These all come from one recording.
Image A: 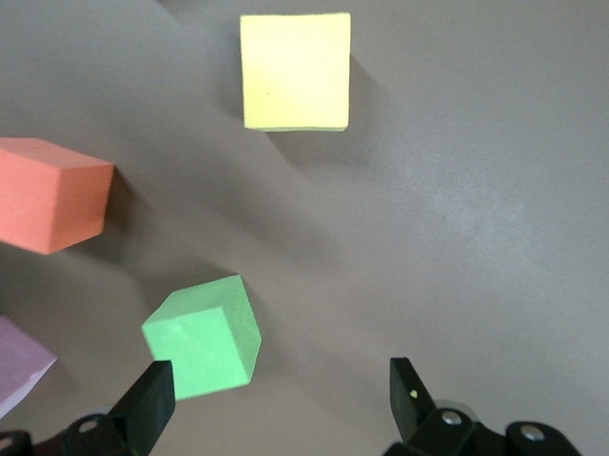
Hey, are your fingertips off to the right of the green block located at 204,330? Yes
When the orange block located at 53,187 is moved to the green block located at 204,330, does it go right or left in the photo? right
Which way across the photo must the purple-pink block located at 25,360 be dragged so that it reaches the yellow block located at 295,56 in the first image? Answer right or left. right
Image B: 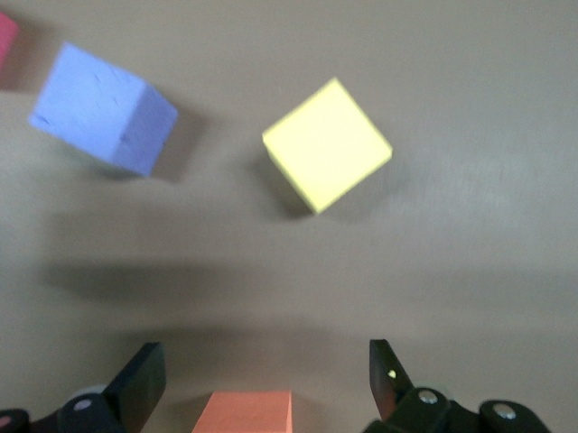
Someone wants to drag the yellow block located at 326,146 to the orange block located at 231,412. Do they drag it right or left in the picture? left
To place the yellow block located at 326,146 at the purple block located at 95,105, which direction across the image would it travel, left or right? left
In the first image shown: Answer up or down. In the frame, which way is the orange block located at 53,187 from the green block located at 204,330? up
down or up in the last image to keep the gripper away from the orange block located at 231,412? up
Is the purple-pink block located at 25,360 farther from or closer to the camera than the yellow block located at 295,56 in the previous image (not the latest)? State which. farther
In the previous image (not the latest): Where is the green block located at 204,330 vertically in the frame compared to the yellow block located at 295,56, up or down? down
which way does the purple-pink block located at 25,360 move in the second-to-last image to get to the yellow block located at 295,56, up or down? up
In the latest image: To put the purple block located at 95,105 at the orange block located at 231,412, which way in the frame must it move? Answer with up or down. down
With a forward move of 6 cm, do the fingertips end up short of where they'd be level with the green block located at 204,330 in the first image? Yes
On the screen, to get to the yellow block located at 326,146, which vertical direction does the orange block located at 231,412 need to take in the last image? up
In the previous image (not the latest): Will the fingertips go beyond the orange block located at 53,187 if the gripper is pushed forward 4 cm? No
